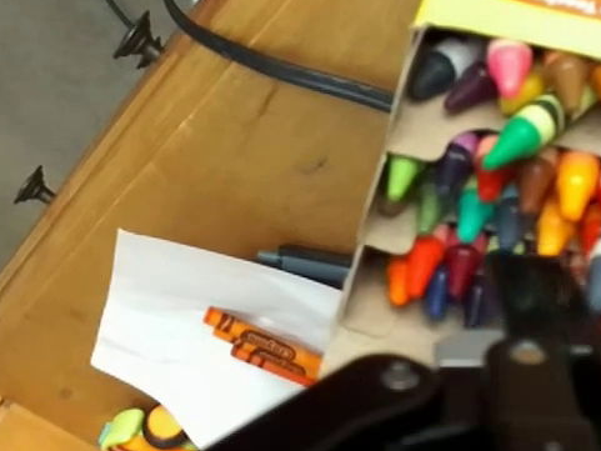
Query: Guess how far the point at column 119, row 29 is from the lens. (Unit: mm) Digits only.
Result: 1450
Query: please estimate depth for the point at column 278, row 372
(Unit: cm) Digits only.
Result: 46.3
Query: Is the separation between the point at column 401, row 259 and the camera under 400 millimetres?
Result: Yes.
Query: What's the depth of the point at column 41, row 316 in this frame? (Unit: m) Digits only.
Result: 0.531
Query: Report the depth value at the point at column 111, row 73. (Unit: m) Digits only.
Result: 1.537
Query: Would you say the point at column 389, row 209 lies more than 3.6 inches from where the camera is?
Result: Yes.
